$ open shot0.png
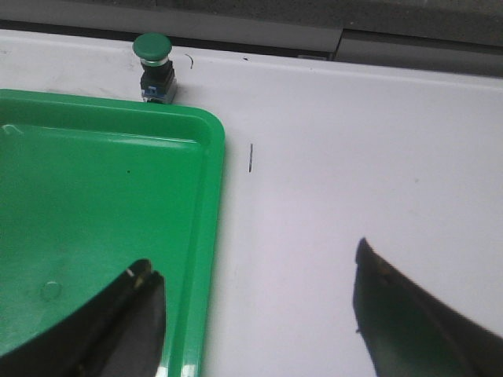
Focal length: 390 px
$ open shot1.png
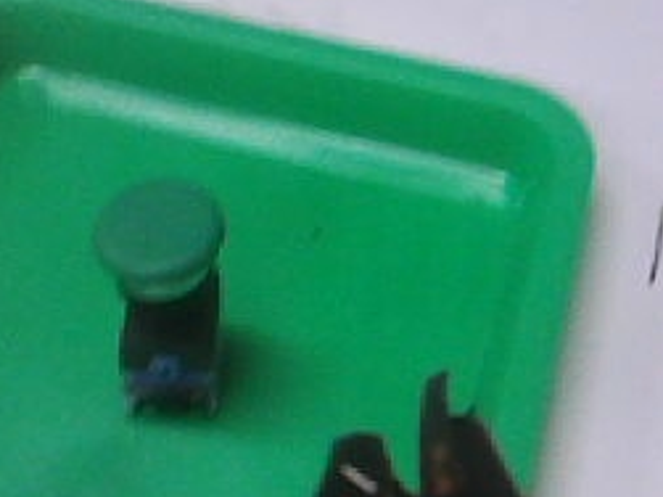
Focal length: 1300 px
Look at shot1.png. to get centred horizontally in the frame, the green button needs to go right.
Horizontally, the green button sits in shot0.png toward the left.
